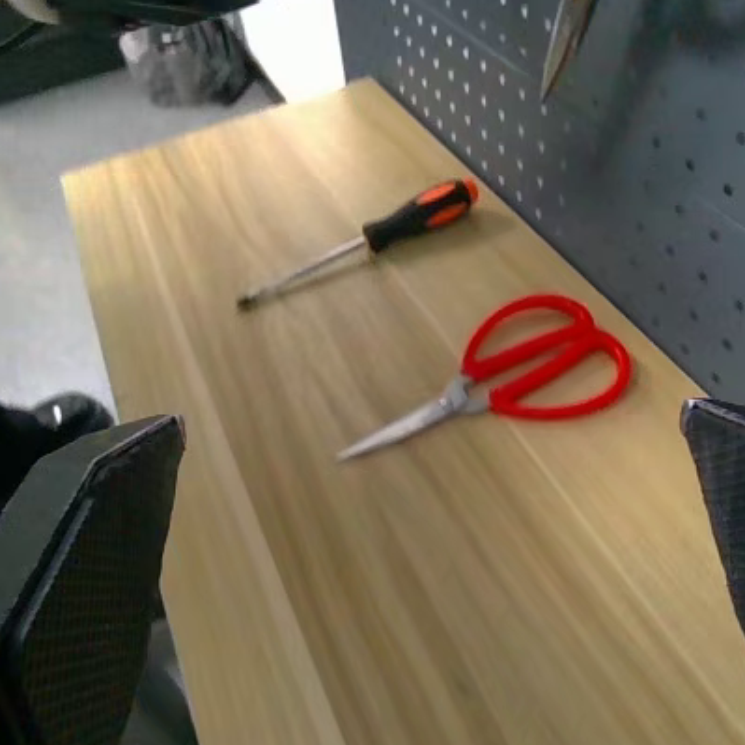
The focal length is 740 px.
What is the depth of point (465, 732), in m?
0.282
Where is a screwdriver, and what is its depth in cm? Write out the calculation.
Position in the image: (439, 206)
Edge pixels: (238, 307), (476, 187)
Size in pixels = sqrt((476 - 238)^2 + (307 - 187)^2) = 267 px
Actual size: about 18.0 cm
Depth = focal length * actual size / size in pixels = 740 * 18.0 / 267 = 49.9 cm
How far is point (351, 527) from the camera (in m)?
0.354
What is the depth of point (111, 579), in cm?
7.5
